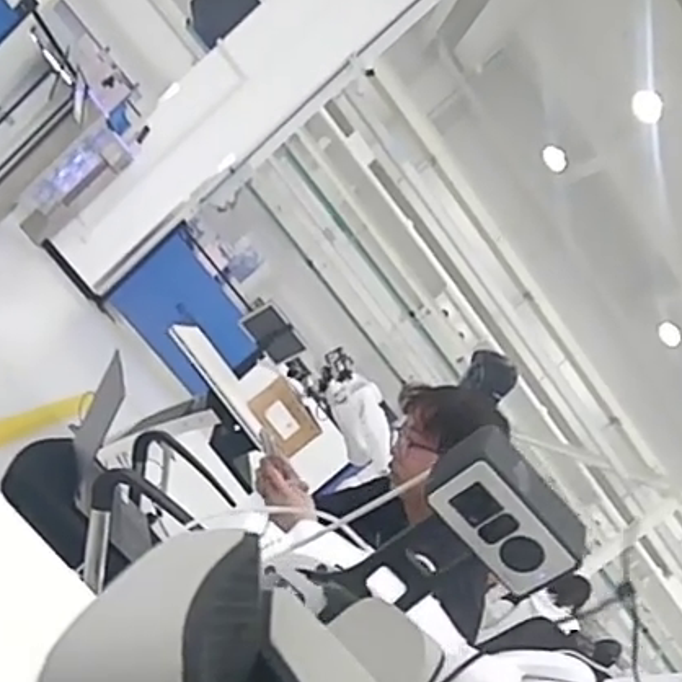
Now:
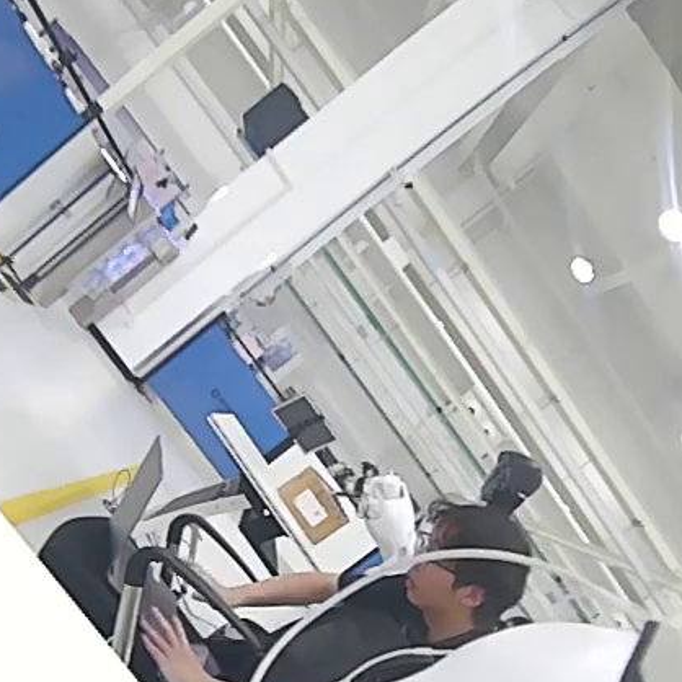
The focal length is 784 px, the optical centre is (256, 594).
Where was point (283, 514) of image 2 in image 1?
[254, 428]
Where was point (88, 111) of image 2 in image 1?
[23, 6]
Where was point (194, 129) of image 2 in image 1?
[140, 22]
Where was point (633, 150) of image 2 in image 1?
[603, 26]
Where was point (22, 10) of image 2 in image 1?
out of view
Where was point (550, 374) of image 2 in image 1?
[523, 270]
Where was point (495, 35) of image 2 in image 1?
out of view
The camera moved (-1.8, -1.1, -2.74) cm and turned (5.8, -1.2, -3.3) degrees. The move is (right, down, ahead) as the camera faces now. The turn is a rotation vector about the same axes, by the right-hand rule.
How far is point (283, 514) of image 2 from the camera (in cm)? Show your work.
Same point in image 1: (254, 428)
Lens distortion: small
Without the rotation = (254, 428) rotated by (-5.8, 1.2, 3.3) degrees = (277, 510)
Shift in x = 277 - 283 = -6 px, too small to triangulate
Estimated depth ≈ 246.7 cm
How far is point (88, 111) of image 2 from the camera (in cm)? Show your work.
Same point in image 1: (23, 6)
Lens distortion: too large to triangulate
Estimated depth ≈ 394.4 cm
